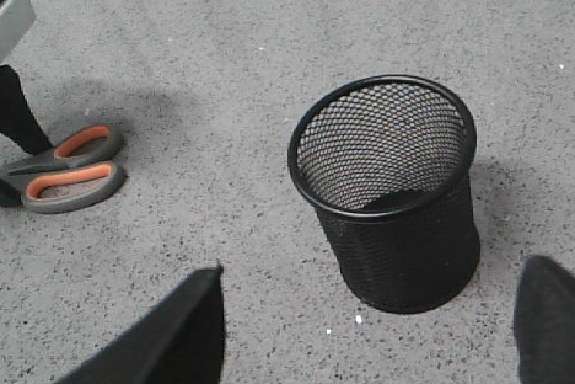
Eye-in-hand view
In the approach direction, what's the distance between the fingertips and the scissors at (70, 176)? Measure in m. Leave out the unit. 0.302
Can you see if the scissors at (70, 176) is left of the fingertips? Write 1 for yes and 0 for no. 1
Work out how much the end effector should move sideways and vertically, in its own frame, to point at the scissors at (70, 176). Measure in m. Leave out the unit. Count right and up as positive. [-0.212, -0.104]
